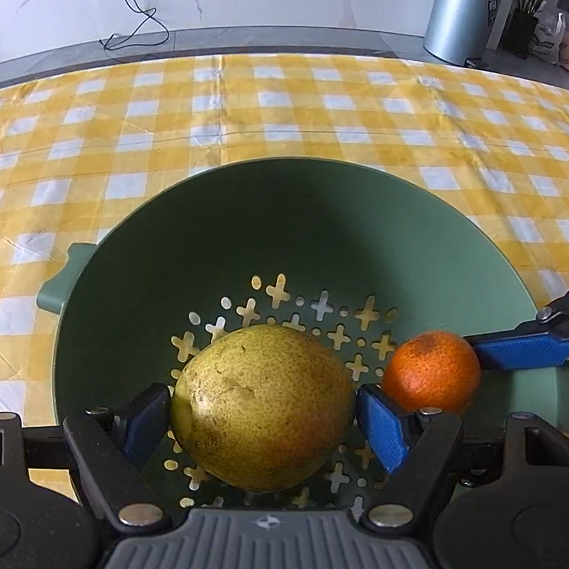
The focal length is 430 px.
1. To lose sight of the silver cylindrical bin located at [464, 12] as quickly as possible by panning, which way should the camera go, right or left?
Left
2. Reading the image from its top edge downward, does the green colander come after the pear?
No
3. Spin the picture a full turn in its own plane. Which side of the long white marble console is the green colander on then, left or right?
Right
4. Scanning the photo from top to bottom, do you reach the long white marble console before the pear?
Yes
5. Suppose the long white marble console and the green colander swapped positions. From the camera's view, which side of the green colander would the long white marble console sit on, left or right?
Right
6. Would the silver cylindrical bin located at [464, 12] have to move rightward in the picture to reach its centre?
No
